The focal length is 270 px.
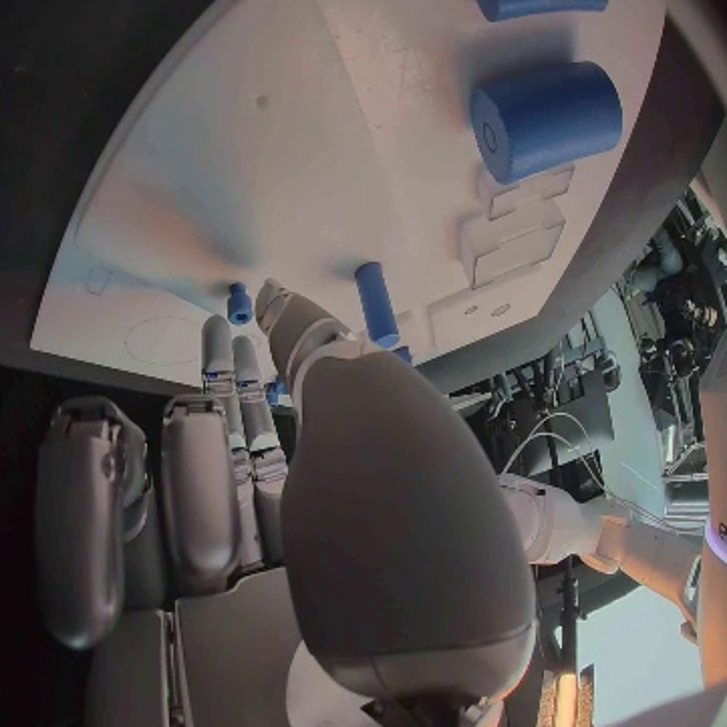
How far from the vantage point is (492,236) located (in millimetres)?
157

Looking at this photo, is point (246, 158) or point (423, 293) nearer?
point (246, 158)

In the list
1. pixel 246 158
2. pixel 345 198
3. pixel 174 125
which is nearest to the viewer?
pixel 174 125

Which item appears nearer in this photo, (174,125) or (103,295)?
(174,125)

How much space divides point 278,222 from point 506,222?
0.13m

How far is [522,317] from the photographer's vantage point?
0.36 meters

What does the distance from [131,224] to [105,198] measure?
0.02 metres

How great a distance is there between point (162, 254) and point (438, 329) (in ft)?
0.83

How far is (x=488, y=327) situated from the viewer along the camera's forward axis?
34.1cm

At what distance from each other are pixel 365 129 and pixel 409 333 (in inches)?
7.60

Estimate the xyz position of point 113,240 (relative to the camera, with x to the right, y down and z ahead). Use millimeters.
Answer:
(-106, -49, 83)

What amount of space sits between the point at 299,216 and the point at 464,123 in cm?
8.4

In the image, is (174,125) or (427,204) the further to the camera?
(427,204)

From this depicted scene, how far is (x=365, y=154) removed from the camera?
106 millimetres

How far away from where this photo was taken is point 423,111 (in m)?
0.10

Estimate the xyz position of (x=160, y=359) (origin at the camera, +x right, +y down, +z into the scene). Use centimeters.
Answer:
(-15.5, -0.7, 17.1)

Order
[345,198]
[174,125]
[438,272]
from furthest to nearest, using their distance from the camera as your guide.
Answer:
[438,272], [345,198], [174,125]

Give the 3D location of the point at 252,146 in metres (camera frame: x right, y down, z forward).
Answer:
(-0.038, -0.067, 0.085)

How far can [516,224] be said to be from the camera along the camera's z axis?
0.494 feet

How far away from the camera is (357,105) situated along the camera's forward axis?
0.09 metres

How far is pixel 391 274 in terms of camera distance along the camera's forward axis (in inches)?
7.45

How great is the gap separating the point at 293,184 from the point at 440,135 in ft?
0.22

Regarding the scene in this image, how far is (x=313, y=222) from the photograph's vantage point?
0.13 metres
